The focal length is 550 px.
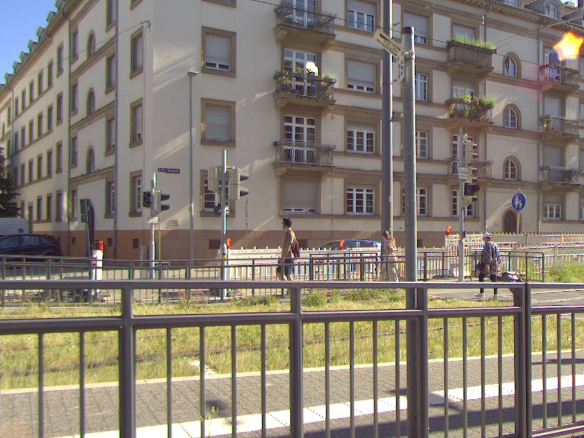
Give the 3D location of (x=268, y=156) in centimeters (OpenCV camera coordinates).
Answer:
(-110, -290, 2695)

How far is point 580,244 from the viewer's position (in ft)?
66.7

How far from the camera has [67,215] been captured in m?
35.8

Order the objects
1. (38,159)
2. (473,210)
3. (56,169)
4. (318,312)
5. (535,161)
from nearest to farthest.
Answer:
1. (318,312)
2. (473,210)
3. (535,161)
4. (56,169)
5. (38,159)

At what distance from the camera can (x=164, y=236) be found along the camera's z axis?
24.8 meters

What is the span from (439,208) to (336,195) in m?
6.95

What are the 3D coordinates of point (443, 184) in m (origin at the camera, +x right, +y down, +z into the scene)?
(8.85, -1.92, 31.57)

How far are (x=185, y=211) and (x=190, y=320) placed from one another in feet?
53.2

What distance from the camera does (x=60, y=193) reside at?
1488 inches

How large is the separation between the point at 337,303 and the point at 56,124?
3291 centimetres

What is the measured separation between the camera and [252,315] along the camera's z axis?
9886mm

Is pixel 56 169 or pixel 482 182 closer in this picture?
pixel 482 182

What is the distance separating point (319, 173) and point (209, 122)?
19.8ft

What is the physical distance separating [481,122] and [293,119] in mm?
12165

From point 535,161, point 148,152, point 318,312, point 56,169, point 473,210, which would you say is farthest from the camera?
point 56,169

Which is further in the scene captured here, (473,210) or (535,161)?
(535,161)

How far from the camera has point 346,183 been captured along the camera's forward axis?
95.4ft

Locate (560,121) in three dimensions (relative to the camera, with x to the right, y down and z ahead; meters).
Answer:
(18.15, -6.33, 36.02)

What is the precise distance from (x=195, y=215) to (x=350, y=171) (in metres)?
8.49

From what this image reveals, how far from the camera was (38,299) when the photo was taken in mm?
12120

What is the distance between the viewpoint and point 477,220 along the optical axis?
3273 cm

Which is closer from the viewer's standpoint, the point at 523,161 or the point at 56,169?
the point at 523,161

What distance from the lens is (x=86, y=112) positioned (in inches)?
1274
